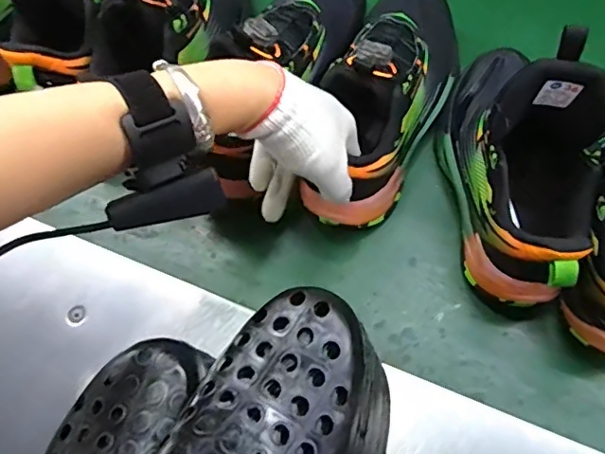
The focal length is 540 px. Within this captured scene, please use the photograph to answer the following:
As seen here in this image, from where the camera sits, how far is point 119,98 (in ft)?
0.979

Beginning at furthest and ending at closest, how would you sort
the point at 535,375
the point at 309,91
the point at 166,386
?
1. the point at 535,375
2. the point at 309,91
3. the point at 166,386

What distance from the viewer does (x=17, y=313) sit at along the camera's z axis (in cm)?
46.4

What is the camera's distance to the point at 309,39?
47.4 cm

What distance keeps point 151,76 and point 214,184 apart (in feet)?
0.245

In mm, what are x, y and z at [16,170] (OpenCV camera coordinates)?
(-139, -28, 276)

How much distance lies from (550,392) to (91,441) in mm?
338

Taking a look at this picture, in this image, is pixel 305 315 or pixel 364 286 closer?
pixel 305 315

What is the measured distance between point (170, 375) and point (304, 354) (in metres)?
0.088

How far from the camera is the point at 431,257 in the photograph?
478 mm

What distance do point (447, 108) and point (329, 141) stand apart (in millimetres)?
190

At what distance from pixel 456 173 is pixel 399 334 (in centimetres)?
15.0

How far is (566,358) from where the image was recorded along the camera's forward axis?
44.1cm

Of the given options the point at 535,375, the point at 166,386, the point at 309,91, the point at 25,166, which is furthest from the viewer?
the point at 535,375

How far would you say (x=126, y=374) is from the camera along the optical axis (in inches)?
12.94

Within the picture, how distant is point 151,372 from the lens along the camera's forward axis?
32.6 cm

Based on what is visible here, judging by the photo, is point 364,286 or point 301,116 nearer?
point 301,116

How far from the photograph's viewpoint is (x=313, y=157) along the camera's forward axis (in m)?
0.354

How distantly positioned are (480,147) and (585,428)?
23.8cm

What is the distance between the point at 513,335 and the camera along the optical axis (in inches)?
17.66

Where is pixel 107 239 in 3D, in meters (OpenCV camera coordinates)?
(-0.174, 0.011, 0.502)

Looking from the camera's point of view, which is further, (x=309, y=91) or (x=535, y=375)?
(x=535, y=375)

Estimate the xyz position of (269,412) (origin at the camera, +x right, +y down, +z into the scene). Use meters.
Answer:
(-0.016, 0.093, 0.274)
